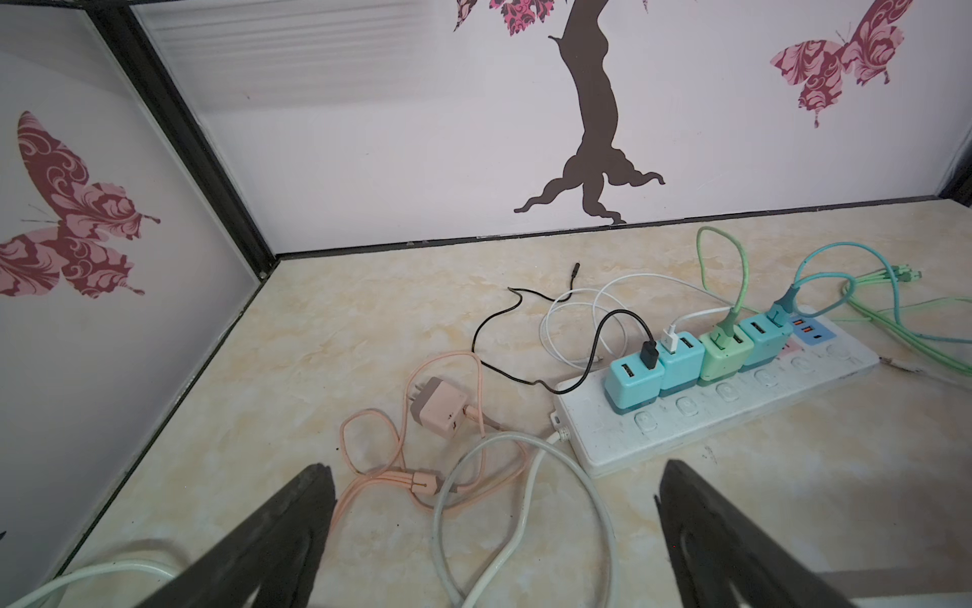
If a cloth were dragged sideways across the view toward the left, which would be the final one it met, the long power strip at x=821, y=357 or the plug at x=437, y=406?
the plug
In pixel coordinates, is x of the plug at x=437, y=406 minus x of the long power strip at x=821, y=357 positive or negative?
negative
